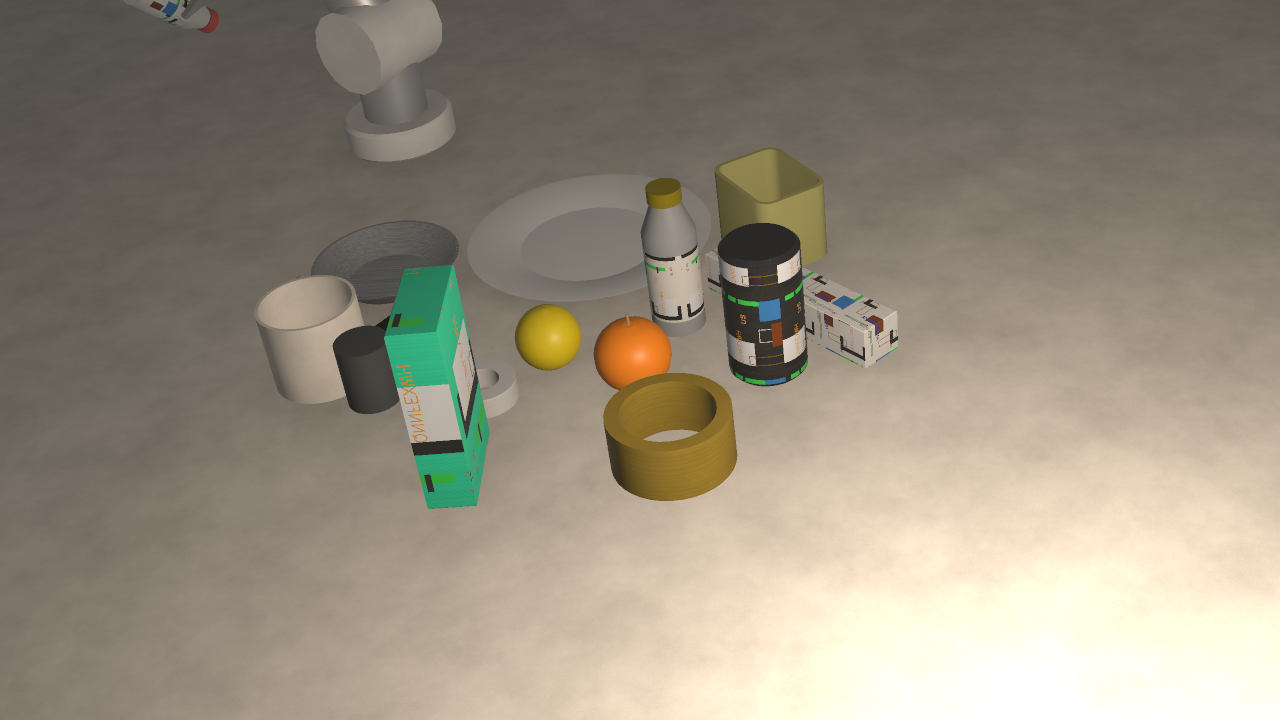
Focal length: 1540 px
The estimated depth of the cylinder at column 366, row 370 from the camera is 1.28 meters.
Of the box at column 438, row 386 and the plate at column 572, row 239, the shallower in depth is the box.
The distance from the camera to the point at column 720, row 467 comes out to 1.17 meters.
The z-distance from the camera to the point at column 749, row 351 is 1.25 meters.
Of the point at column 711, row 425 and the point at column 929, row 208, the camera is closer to the point at column 711, row 425.
